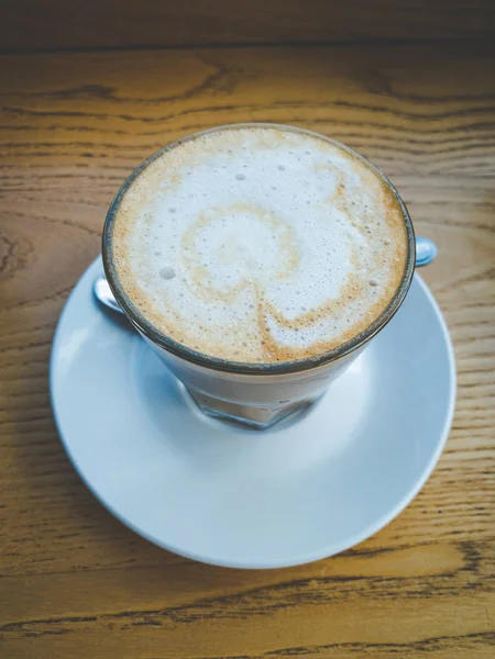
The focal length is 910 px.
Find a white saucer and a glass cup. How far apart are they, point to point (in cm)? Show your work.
White saucer: at (252, 467), depth ≈ 30.1 cm
Glass cup: at (252, 379), depth ≈ 26.2 cm
Difference across the image ≈ 3.1 cm
Depth difference = 30.1 − 26.2 = 3.9 cm
Distance = √(difference across the image² + depth difference²) = √(3.1² + 3.9²) = 5.0 cm
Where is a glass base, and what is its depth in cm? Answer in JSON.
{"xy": [248, 411], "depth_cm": 31.1}
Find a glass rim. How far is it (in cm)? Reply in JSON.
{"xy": [234, 364], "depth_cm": 25.6}
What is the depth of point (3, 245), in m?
0.36
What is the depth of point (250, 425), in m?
0.32
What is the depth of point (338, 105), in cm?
41.5
